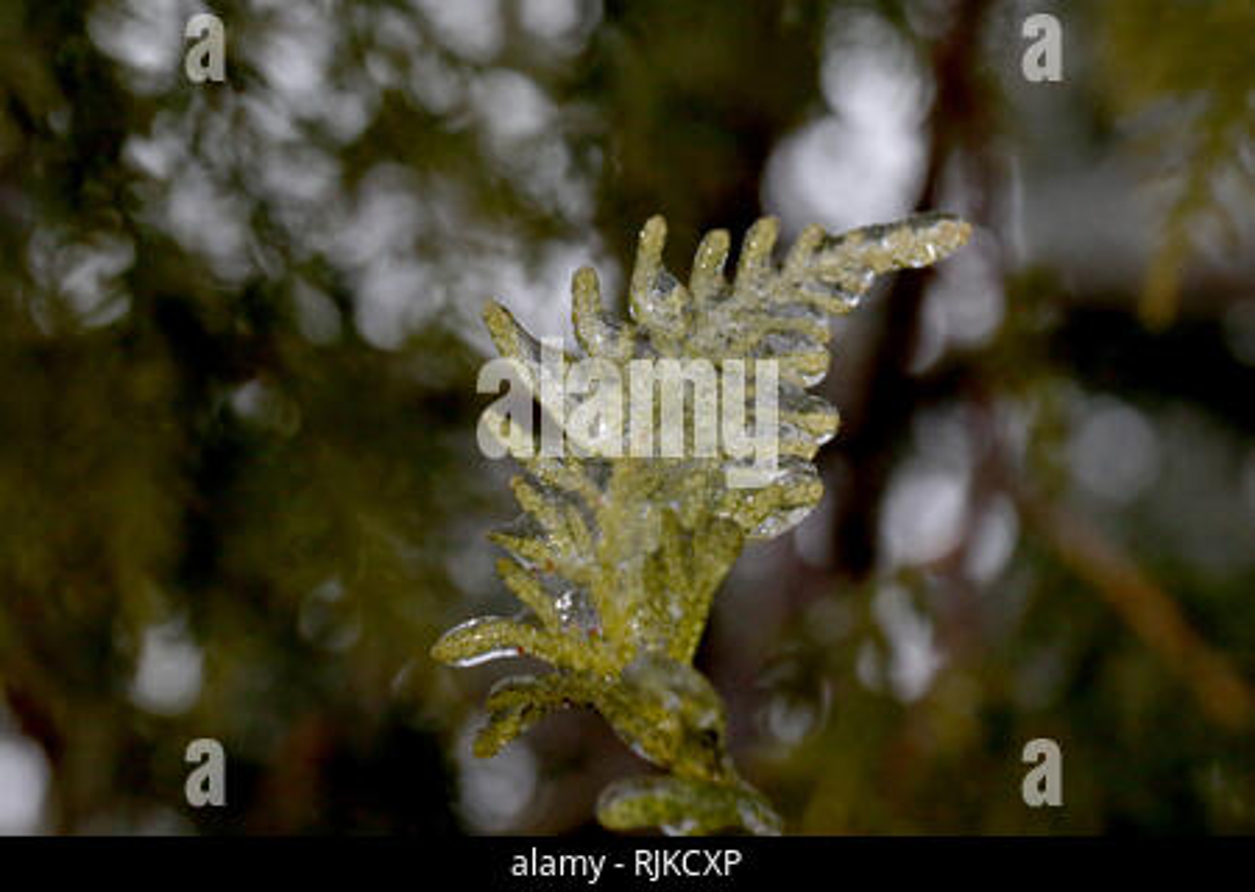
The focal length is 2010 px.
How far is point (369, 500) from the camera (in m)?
0.239
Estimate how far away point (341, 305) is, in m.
0.238
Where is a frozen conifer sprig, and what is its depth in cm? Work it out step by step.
Pixel: (667, 511)
Endpoints: (601, 818), (773, 221)
Size in pixels = sqrt((773 - 601)**2 + (818 - 221)**2) = 621 px
Real size ~ 5.0 cm
Distance = focal length * real size / size in pixels = 2010 * 5.0 / 621 = 16.2 cm
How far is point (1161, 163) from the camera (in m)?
0.235
